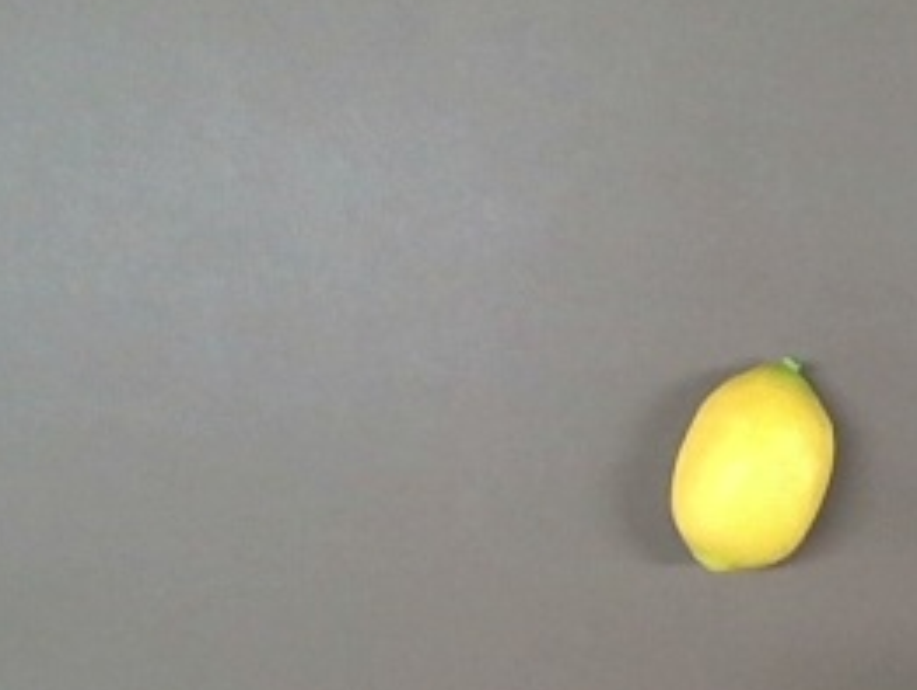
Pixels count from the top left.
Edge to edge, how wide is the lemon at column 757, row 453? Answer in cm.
6.2
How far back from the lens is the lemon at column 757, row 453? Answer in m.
0.542
